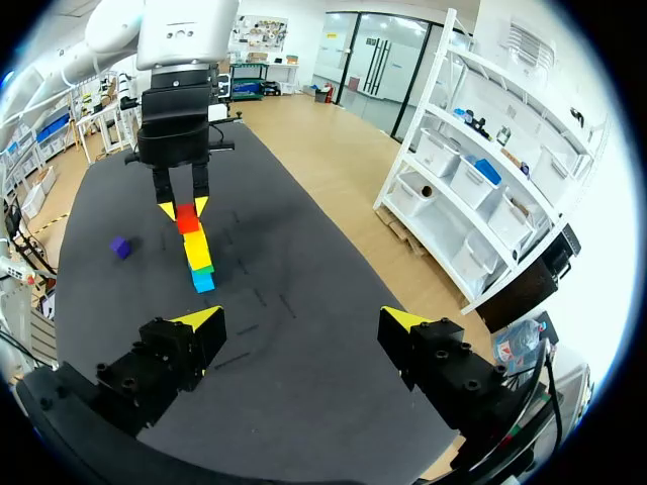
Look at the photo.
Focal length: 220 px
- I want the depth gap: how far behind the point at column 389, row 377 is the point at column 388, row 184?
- 1.23 m
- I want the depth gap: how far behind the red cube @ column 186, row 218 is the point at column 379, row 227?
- 1.30 m
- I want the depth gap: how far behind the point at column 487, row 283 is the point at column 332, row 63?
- 1.66 m
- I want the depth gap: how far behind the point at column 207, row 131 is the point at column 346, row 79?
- 2.77 m
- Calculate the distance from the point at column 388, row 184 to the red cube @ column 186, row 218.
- 1.50 m
